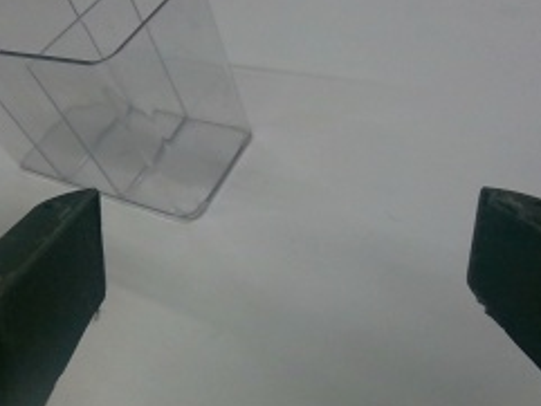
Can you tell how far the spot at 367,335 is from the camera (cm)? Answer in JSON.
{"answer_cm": 17}

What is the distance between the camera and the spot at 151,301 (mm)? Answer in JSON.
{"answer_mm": 194}

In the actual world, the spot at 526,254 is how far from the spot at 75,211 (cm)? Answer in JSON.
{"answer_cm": 8}

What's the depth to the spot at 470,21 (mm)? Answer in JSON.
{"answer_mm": 261}

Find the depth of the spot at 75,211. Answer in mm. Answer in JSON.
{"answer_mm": 83}

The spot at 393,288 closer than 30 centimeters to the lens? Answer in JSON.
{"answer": true}

